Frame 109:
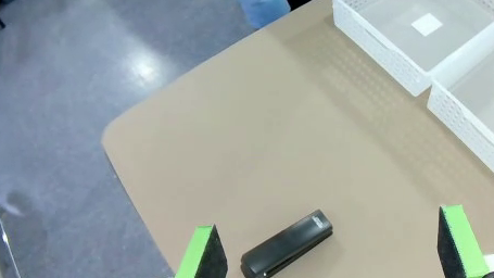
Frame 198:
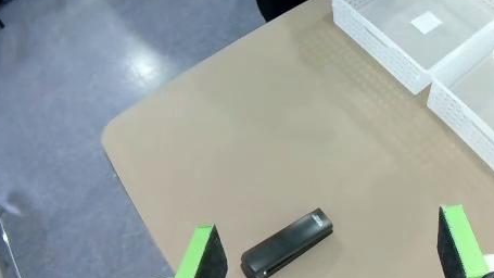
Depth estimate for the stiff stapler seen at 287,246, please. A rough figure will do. Approx. 43 centimetres
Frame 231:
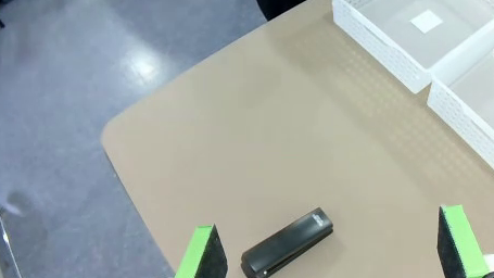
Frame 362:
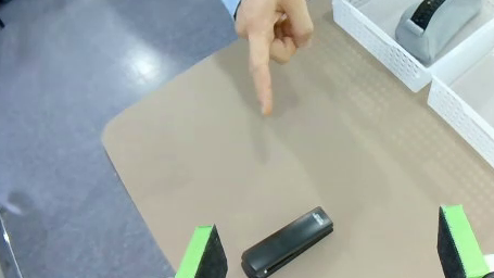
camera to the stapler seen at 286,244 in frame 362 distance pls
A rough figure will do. Approx. 43 centimetres
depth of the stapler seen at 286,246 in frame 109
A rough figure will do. Approx. 43 centimetres
